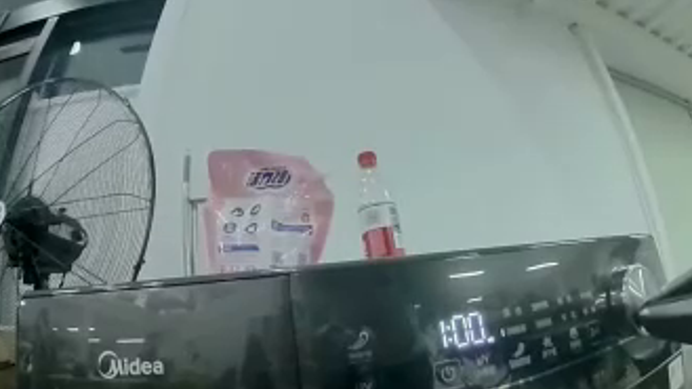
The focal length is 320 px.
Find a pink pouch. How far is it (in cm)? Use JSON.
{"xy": [266, 213], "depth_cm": 47.8}
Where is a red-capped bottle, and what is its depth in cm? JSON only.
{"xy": [377, 209], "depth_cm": 47.4}
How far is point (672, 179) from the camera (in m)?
1.891
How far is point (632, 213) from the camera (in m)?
1.385
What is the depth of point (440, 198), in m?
1.093
